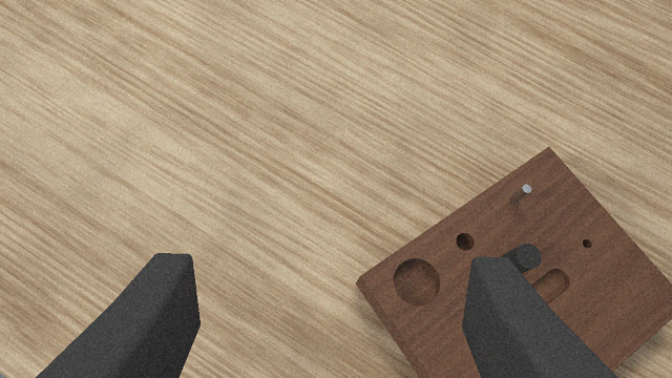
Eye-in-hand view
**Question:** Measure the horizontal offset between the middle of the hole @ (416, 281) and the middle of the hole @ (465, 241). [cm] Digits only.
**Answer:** 4.2

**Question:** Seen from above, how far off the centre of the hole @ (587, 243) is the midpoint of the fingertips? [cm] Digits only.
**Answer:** 18.6

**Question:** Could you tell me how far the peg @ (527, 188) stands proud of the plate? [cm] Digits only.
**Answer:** 2.0

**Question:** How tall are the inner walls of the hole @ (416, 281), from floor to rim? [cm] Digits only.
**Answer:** 0.9

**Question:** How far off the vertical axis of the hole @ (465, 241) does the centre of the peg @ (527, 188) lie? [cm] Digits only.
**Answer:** 4.7

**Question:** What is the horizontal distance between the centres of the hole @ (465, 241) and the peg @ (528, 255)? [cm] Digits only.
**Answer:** 3.2

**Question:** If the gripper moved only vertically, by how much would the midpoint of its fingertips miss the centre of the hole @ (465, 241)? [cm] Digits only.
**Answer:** 11.1

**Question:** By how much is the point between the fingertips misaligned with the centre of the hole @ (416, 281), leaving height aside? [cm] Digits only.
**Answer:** 6.9

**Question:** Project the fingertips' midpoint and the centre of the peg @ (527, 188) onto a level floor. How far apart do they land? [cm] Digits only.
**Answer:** 15.8

